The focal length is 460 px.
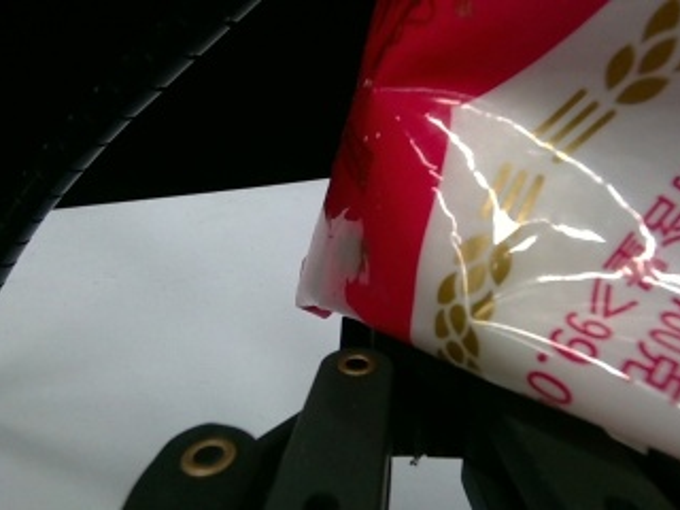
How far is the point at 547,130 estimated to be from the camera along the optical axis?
61 mm

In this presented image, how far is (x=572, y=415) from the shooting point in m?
0.060

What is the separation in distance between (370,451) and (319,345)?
219mm

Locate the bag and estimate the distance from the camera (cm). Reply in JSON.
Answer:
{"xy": [593, 213], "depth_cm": 5.8}

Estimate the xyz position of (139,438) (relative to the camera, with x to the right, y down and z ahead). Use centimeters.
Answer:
(-8.9, 8.2, 20.9)

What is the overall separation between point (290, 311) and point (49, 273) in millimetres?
158

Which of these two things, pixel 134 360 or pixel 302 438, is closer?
pixel 302 438

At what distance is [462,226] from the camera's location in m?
0.063

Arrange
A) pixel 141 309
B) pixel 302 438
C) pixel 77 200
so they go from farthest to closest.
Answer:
pixel 77 200 → pixel 141 309 → pixel 302 438

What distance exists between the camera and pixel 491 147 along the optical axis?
0.207ft

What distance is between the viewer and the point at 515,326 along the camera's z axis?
0.194 feet

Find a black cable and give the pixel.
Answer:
(26, 202)

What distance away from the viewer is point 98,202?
417 mm

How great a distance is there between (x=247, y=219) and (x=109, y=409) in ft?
0.678

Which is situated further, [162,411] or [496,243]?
[162,411]

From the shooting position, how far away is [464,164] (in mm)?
64

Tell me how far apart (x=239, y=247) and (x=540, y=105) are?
0.316 meters

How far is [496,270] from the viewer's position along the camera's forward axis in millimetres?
61

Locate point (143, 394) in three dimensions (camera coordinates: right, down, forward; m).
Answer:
(-0.096, 0.069, 0.231)
